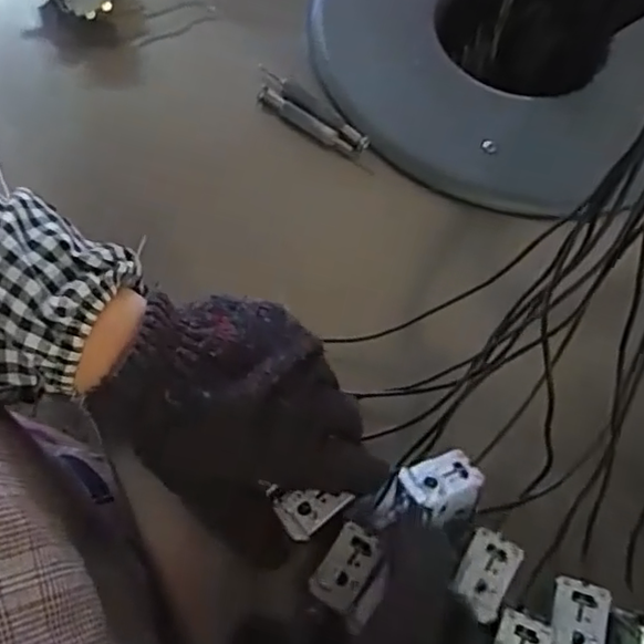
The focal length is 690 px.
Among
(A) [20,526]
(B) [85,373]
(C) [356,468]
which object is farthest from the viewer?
(C) [356,468]

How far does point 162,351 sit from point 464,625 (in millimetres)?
185

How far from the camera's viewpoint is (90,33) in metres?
0.512

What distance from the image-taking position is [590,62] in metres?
0.577

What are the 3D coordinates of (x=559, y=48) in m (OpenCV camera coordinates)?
(0.188, -0.223, 0.588)

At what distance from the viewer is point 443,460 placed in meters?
0.365

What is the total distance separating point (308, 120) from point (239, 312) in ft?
0.699

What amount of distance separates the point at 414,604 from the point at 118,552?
0.465 feet

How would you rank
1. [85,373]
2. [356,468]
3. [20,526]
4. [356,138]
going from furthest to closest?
1. [356,138]
2. [356,468]
3. [85,373]
4. [20,526]

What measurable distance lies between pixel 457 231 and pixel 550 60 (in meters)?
0.179

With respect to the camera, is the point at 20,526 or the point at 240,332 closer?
the point at 20,526

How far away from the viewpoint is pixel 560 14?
1.909 ft

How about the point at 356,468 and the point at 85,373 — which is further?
the point at 356,468

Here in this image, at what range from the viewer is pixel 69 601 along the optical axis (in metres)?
0.247

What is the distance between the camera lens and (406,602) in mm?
338

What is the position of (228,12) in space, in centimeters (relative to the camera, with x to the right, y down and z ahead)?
(-7.5, -24.5, 53.3)

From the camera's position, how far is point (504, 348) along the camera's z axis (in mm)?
361

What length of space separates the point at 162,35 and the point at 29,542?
0.411 metres

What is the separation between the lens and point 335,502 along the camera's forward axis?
1.135 ft

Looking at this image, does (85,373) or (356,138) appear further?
(356,138)

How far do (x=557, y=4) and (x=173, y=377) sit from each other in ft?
1.550

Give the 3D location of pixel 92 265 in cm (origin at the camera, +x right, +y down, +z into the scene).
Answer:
(-10.6, -2.6, 30.6)

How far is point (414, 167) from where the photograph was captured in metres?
0.490
